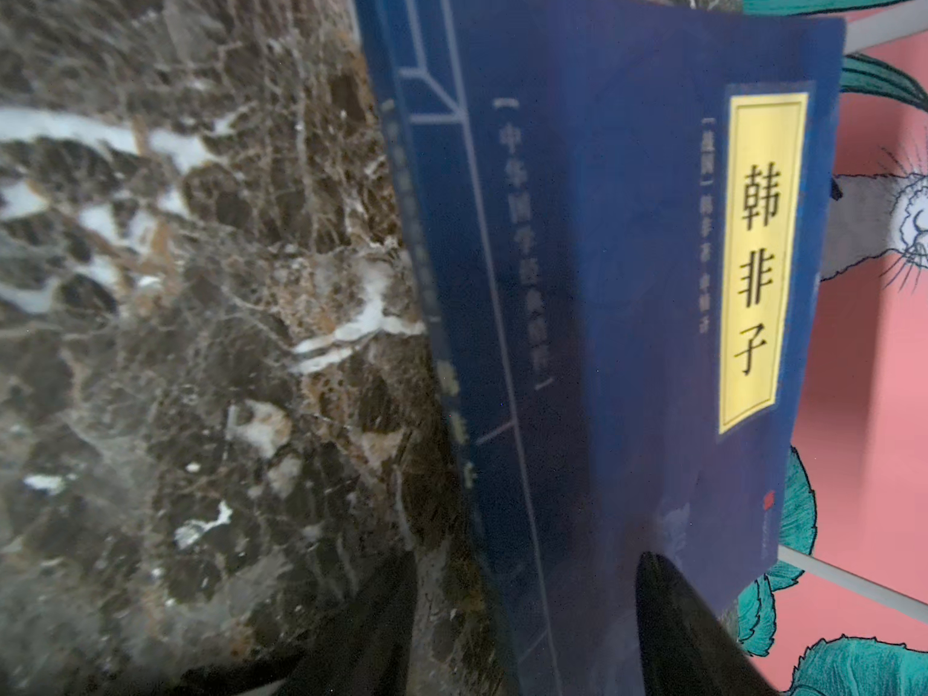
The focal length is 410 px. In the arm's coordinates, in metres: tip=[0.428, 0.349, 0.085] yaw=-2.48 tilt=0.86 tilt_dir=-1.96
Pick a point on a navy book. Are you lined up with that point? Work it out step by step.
Navy book: at (610, 133)
Going straight down, the gripper lands at: (383, 493)
Offset right in the picture ≈ 0.013 m
Offset up in the picture ≈ 0.093 m
Picture right, in the arm's axes = (cos(yaw), sin(yaw)) = (cos(-2.48), sin(-2.48)) = (-0.789, -0.614)
Picture up, in the arm's axes = (-sin(yaw), cos(yaw)) = (0.614, -0.789)
Move = offset right · picture right + offset up · picture up = 0.013 · (-0.789, -0.614) + 0.093 · (0.614, -0.789) = (0.047, -0.081) m
Goal = tip + move = (0.428, 0.349) + (0.047, -0.081) = (0.475, 0.268) m
Length of the move = √(0.047² + (-0.081)²) = 0.094 m
Lined up (within 0.02 m)? 0.094 ≥ 0.02, so no
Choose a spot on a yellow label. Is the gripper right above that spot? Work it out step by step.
Yellow label: at (767, 118)
Going straight down, the gripper lands at: (383, 493)
Offset right in the picture ≈ 0.068 m
Offset up in the picture ≈ 0.108 m
Picture right, in the arm's axes = (cos(yaw), sin(yaw)) = (cos(-2.48), sin(-2.48)) = (-0.789, -0.614)
Picture up, in the arm's axes = (-sin(yaw), cos(yaw)) = (0.614, -0.789)
Move = offset right · picture right + offset up · picture up = 0.068 · (-0.789, -0.614) + 0.108 · (0.614, -0.789) = (0.013, -0.127) m
Goal = tip + move = (0.428, 0.349) + (0.013, -0.127) = (0.441, 0.222) m
Length of the move = √(0.013² + (-0.127)²) = 0.128 m
Lined up (within 0.02 m)? 0.128 ≥ 0.02, so no
